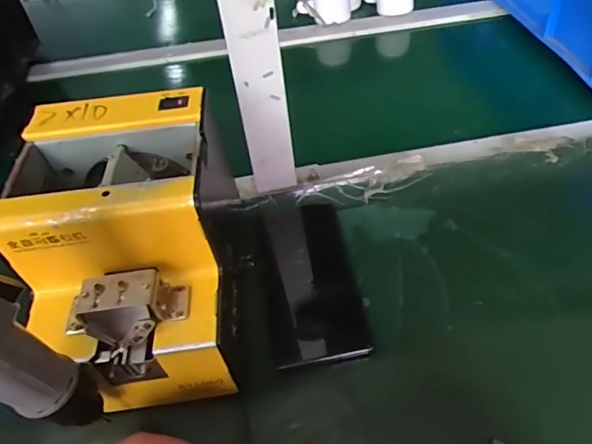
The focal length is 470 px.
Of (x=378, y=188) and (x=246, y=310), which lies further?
(x=378, y=188)

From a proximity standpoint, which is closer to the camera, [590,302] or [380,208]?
[590,302]

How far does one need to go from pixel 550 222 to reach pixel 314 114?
1.723 ft

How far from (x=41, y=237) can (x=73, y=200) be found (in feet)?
0.092

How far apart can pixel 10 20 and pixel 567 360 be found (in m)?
0.818

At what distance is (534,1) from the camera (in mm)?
638

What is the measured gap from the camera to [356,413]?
32.7 cm

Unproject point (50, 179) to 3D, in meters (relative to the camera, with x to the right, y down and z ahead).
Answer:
(-0.177, -0.031, 0.354)

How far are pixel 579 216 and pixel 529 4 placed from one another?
0.395 m

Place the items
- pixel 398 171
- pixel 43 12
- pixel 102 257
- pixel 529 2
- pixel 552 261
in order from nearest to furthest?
pixel 102 257, pixel 552 261, pixel 398 171, pixel 529 2, pixel 43 12

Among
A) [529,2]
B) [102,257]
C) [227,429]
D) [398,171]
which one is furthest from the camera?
[529,2]

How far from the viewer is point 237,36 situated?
35.6 cm

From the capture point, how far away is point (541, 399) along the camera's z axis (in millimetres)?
320

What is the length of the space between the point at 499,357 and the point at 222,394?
0.206 metres

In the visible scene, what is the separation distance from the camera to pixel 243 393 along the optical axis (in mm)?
340

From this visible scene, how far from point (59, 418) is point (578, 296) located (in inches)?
15.00

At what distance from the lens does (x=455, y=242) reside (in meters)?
0.416

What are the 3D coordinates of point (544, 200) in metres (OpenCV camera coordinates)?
(0.242, -0.021, 0.440)

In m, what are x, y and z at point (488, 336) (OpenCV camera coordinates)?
(0.150, 0.089, 0.355)

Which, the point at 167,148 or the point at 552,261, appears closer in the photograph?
the point at 167,148

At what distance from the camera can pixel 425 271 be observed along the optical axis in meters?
0.399

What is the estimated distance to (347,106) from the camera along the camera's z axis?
34.60 inches

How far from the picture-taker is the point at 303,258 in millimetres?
561
